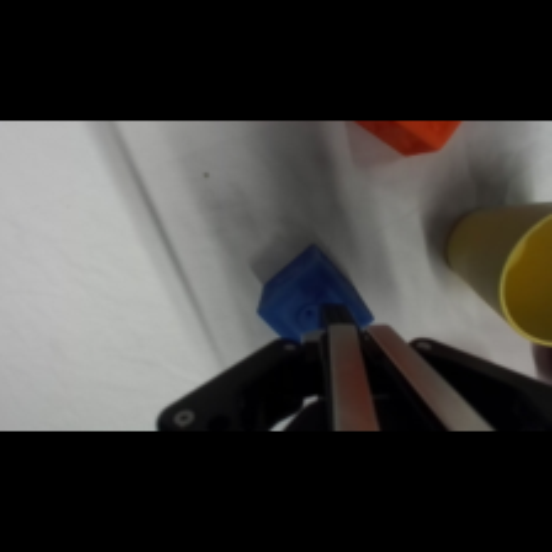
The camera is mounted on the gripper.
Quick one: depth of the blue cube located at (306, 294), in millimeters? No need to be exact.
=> 197 millimeters
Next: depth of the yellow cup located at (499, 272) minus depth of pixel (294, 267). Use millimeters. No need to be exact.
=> -59 millimeters
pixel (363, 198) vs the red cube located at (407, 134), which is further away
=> Pixel (363, 198)
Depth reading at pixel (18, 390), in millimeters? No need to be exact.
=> 288 millimeters
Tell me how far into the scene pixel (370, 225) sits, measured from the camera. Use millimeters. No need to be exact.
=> 229 millimeters
